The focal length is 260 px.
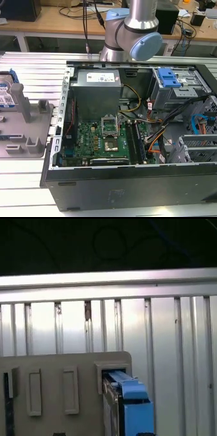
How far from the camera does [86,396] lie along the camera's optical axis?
31.9 centimetres

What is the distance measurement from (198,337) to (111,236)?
957 millimetres

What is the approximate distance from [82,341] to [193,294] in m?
0.161

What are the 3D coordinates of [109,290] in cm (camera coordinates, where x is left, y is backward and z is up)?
(-0.1, -34.4, 4.9)

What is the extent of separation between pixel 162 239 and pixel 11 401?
110.9 centimetres

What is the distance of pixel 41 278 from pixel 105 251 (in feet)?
2.968

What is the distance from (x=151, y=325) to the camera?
34.8 centimetres

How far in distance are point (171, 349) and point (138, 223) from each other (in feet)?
3.306

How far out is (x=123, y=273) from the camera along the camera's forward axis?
0.347 m

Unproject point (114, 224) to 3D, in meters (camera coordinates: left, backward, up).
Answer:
(-0.027, -1.204, 0.471)

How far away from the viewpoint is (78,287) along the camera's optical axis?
341mm

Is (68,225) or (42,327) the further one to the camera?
(68,225)

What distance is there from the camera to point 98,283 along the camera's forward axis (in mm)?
342

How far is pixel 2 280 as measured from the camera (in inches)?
12.97

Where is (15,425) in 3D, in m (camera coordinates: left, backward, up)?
(0.119, -0.309, -0.126)

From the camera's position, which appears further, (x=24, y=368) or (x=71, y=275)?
(x=71, y=275)

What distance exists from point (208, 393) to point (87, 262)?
0.942 metres

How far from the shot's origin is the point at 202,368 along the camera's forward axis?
347mm

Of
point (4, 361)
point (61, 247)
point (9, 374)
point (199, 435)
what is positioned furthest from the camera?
point (61, 247)

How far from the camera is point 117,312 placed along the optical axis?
1.139 ft

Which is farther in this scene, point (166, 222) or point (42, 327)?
point (166, 222)

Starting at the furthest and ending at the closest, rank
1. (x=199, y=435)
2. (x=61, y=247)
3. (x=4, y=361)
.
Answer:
(x=61, y=247) > (x=199, y=435) > (x=4, y=361)

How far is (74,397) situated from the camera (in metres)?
0.310
